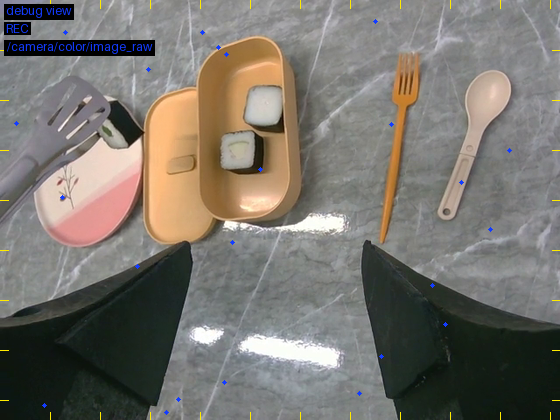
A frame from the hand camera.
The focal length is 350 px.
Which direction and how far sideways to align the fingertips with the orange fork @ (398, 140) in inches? 4.3 right
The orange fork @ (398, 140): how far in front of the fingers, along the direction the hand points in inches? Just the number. 6.8
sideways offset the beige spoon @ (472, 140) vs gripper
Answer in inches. 6.4 right
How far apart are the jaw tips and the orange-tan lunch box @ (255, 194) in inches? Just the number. 9.0
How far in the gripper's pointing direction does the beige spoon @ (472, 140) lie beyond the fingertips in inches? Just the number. 6.0
